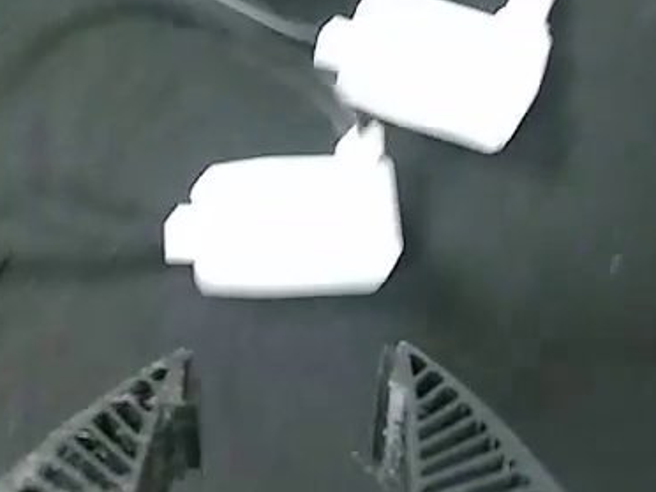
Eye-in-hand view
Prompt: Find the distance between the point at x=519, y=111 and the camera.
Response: ~0.217 m

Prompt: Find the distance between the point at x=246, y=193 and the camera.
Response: ~0.202 m

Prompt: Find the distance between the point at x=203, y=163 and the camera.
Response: ~0.218 m

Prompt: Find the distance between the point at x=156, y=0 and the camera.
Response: ~0.232 m

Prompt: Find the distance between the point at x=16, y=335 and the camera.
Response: ~0.203 m

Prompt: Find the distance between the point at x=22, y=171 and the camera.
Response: ~0.215 m

